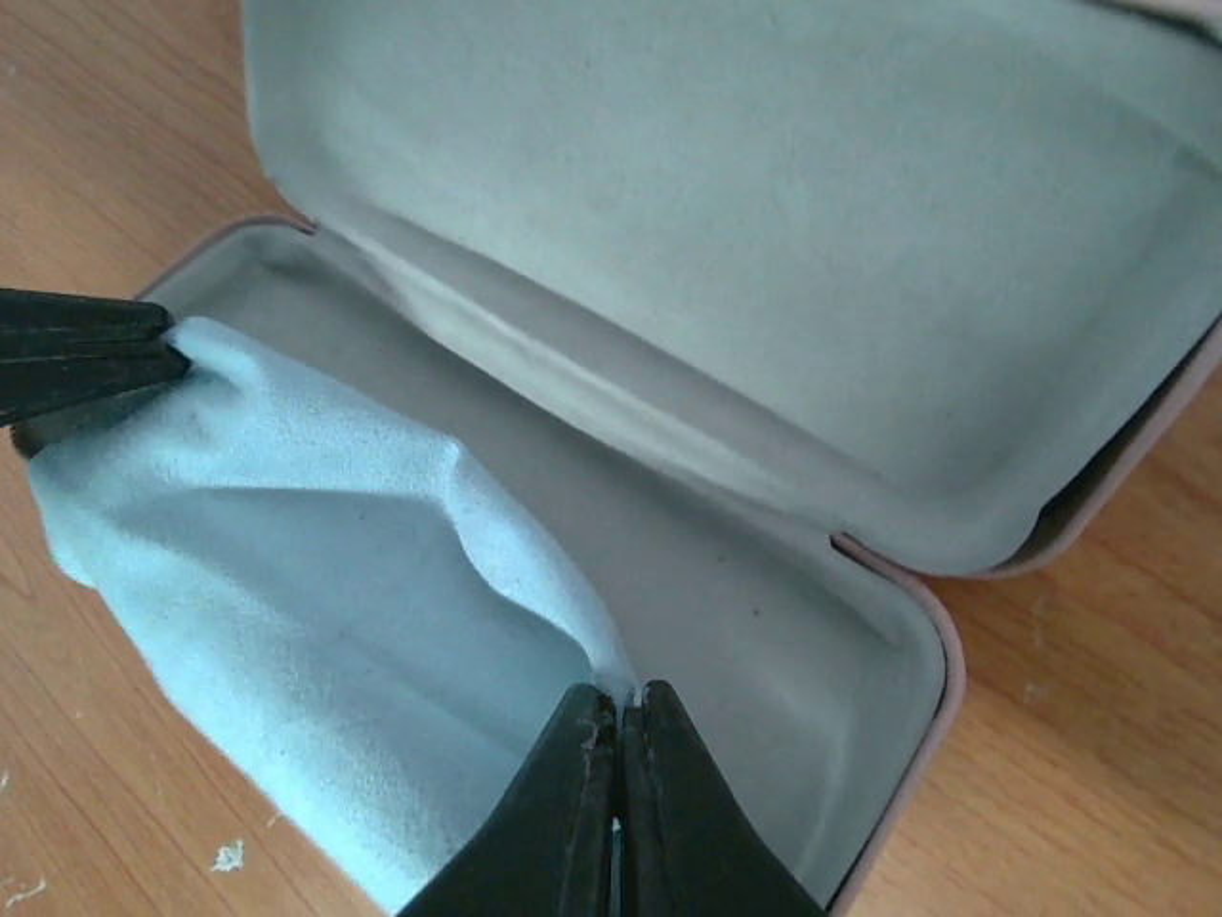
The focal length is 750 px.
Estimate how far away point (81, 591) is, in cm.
20.1
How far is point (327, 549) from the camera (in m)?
0.123
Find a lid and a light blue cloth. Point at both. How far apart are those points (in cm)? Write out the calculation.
Lid: pixel (854, 262), depth ≈ 10.2 cm
Light blue cloth: pixel (325, 581), depth ≈ 12.0 cm
Gap in the image plane ≈ 9.2 cm
Depth gap = 12.0 - 10.2 = 1.8 cm
Straight-line distance = √(gap in the image plane² + depth gap²) = √(9.2² + 1.8²) = 9.4 cm
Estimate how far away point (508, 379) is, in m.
0.133
